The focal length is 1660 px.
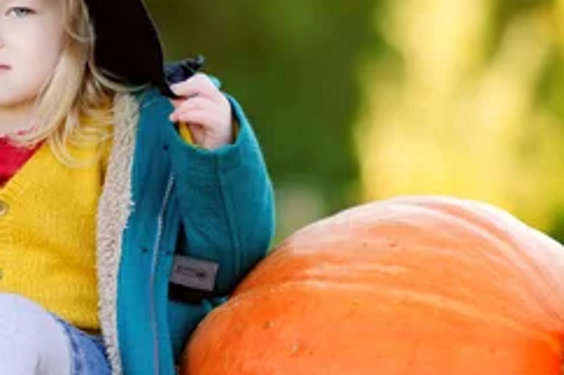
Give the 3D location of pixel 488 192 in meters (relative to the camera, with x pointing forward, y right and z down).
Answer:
(8.72, 1.08, 0.02)

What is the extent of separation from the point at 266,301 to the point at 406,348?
0.99 ft

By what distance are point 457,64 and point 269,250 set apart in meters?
6.42

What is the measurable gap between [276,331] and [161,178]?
14.8 inches

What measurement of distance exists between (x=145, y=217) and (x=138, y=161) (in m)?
0.11

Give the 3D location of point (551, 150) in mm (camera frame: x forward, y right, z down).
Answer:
(8532, 1371, -189)

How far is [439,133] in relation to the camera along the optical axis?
30.1 feet

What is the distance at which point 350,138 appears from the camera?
12922mm

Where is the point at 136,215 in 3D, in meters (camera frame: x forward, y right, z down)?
(3.10, -0.27, 0.05)

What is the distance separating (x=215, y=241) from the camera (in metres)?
3.14

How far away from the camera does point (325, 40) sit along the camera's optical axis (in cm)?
1326

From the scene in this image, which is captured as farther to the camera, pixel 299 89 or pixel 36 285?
pixel 299 89

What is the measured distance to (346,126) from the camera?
43.3ft

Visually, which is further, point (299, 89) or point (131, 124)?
point (299, 89)

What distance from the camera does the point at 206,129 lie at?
10.0ft

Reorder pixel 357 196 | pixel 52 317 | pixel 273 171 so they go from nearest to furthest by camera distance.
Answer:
pixel 52 317 → pixel 357 196 → pixel 273 171

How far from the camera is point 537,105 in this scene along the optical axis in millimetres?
11289

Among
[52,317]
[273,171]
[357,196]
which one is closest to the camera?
[52,317]

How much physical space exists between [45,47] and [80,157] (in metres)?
0.22

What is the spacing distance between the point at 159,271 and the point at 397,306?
454 mm

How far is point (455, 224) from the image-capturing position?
3147mm

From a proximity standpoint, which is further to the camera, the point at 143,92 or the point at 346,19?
the point at 346,19

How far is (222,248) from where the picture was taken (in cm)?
315
